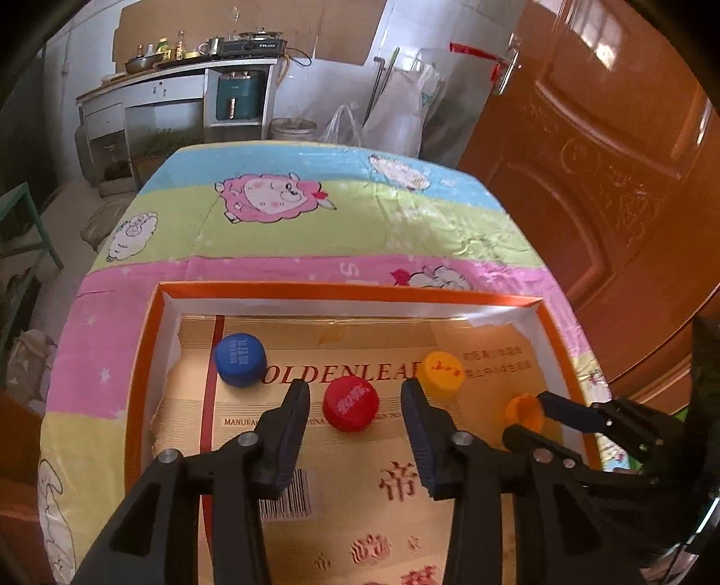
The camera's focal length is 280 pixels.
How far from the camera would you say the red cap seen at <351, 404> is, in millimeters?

approx. 139 mm

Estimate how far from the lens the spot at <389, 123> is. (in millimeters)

approx. 1048 mm

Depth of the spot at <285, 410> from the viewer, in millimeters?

approx. 94 mm

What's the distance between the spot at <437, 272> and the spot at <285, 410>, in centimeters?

approx. 19.6 cm

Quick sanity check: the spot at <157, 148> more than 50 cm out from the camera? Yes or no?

yes

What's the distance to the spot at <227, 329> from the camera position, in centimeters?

approx. 16.2 cm

